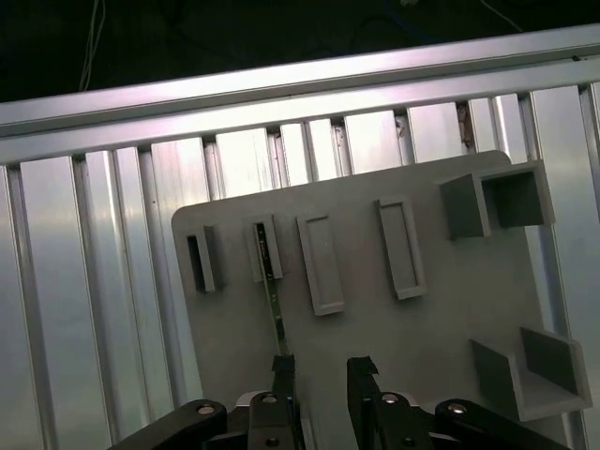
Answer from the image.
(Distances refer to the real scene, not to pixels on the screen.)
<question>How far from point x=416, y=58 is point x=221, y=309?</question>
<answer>Approx. 0.195 metres.</answer>
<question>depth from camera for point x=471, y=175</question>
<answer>Approx. 0.186 metres.</answer>
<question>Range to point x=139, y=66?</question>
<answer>Approx. 1.046 metres.</answer>
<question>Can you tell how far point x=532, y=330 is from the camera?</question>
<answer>Approx. 0.210 metres.</answer>
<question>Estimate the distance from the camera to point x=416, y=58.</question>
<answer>Approx. 0.230 metres.</answer>
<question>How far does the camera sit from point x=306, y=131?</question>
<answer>Approx. 0.230 metres.</answer>
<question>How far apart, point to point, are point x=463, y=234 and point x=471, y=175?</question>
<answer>Approx. 0.036 metres.</answer>
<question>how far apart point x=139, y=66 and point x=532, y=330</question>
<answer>Approx. 1.150 metres.</answer>
